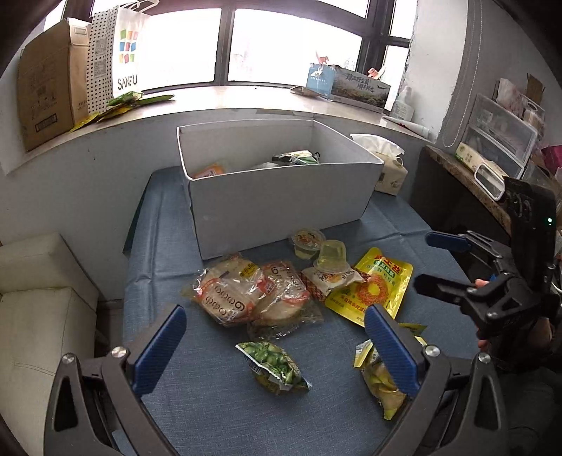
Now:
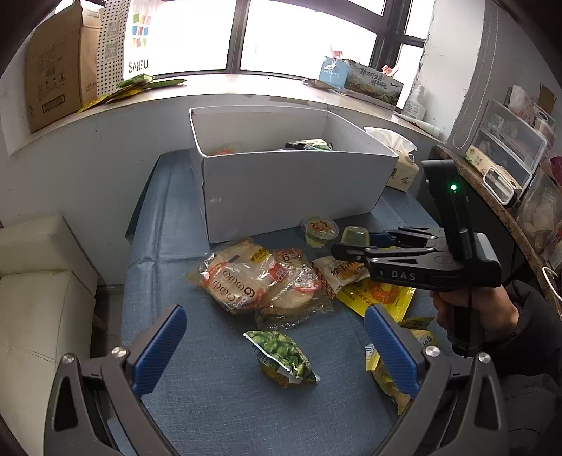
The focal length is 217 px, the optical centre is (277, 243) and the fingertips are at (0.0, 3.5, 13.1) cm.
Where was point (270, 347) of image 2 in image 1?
[261, 357]
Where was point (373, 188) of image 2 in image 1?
[360, 196]
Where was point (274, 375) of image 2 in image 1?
[266, 383]
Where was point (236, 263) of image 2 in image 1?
[226, 279]
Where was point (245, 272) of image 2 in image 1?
[235, 287]
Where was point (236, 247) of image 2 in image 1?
[226, 263]
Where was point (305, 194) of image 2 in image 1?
[291, 208]
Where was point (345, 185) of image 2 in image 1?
[331, 195]
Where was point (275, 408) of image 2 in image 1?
[269, 414]
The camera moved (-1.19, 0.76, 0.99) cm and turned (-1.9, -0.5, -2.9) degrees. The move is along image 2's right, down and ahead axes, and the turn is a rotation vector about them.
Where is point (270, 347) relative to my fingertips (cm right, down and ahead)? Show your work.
Same point in image 1: (261, 357)
Lens distortion: too large to triangulate
Estimated depth ≈ 16.5 cm
Right of the camera ≈ -0.5 cm
Down from the camera ≈ 8.7 cm
Offset = (right, down, depth) - fingertips = (-0.5, 8.7, 16.5) - (0.0, 3.5, 13.1) = (-0.5, 5.2, 3.4) cm
Would closing now pinch that exact spot? no
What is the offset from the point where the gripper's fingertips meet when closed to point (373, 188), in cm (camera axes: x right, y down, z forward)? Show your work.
Same point in image 1: (360, 196)
Lens distortion: small
With the camera's turn undone = (360, 196) rotated by (1.9, 0.5, 2.9) degrees = (365, 193)
Parallax in x = 365 - 373 = -8 px, too small to triangulate
Estimated depth ≈ 31.5 cm
Right of the camera ≈ 15.4 cm
Down from the camera ≈ -8.7 cm
Offset = (right, down, depth) - fingertips = (15.4, -8.7, 31.5) - (0.0, 3.5, 13.1) = (15.4, -12.2, 18.4) cm
Would closing now pinch that exact spot? no
